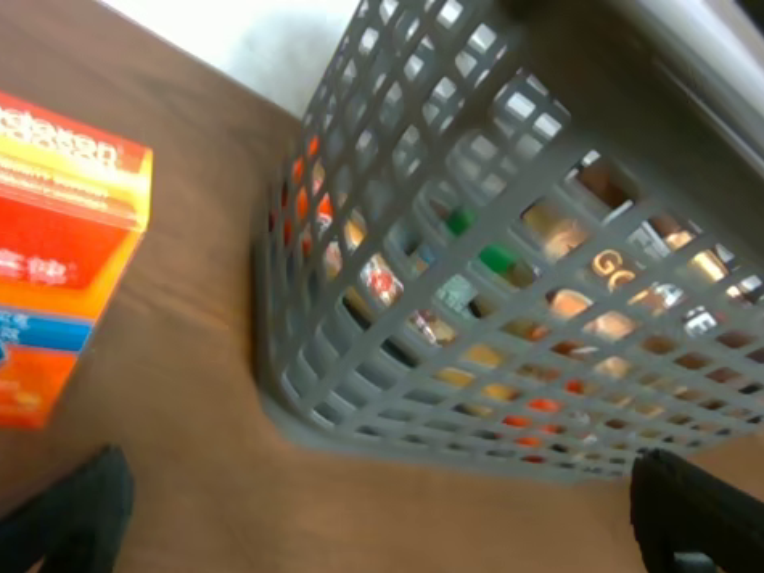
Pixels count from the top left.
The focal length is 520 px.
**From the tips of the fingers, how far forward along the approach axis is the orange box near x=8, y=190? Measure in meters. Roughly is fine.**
~0.07 meters

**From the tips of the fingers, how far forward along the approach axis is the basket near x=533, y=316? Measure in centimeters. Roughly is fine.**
~12 centimeters

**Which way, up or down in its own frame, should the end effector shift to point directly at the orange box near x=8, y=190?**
up

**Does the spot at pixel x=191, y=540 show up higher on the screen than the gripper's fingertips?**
no

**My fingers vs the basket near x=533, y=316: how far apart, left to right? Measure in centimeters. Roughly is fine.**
right 6 centimeters

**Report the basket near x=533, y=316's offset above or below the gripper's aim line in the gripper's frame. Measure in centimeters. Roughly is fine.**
down 3 centimeters

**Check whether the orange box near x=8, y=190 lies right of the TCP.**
no

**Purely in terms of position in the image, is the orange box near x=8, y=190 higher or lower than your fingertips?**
higher

